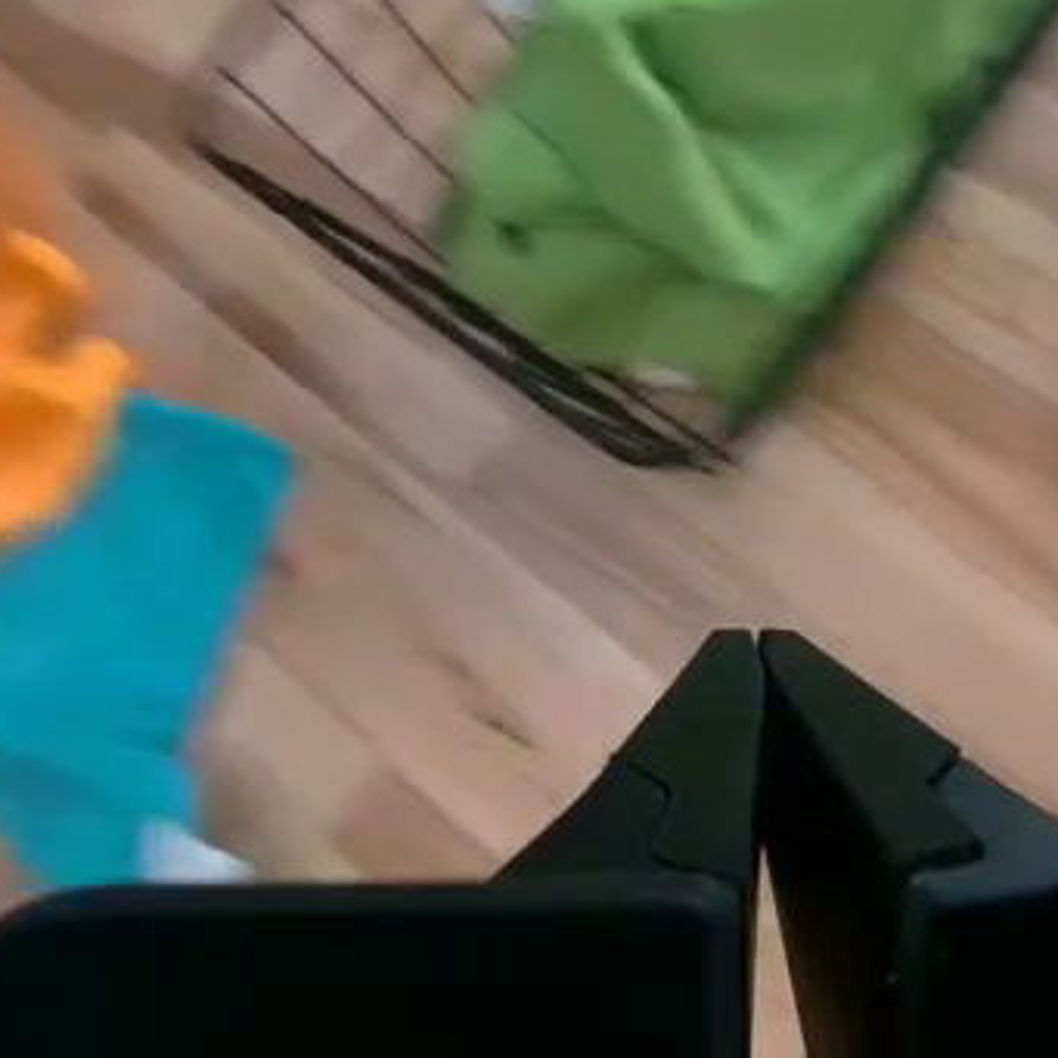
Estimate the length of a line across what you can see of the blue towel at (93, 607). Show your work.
Physical size ≈ 20.0 cm
Endpoints: (22, 863), (151, 400)
Apparent size = √((151 − 22)² + (863 − 400)²) = 481 px
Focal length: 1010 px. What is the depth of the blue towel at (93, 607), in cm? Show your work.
Depth = focal length × physical size ÷ apparent size = 1010 × 20.0 ÷ 481 = 42.0 cm
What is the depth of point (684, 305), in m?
0.35
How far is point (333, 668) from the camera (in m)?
0.41
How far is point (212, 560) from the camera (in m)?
0.43
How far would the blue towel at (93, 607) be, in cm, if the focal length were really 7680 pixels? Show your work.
Depth = focal length × physical size ÷ apparent size = 7680 × 20.0 ÷ 481 = 319.3 cm
